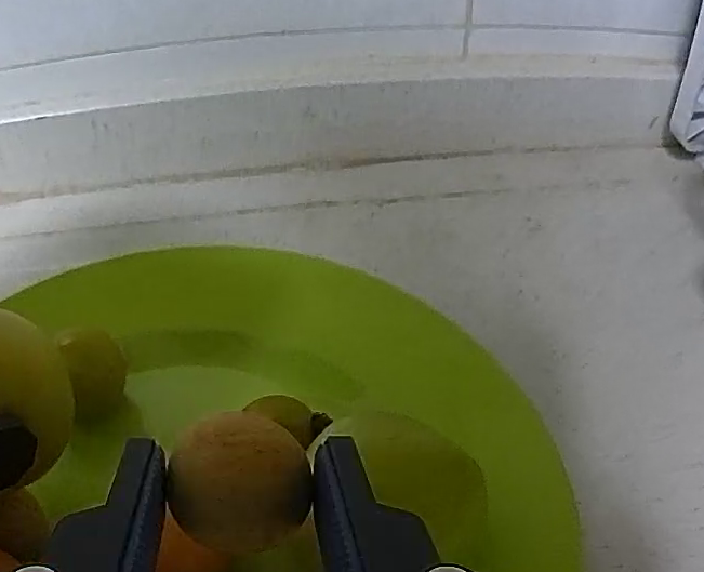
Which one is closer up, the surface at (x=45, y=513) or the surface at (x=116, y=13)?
surface at (x=45, y=513)

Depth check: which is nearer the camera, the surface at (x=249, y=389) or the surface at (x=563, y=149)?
surface at (x=249, y=389)

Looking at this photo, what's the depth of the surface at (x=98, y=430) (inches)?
7.9

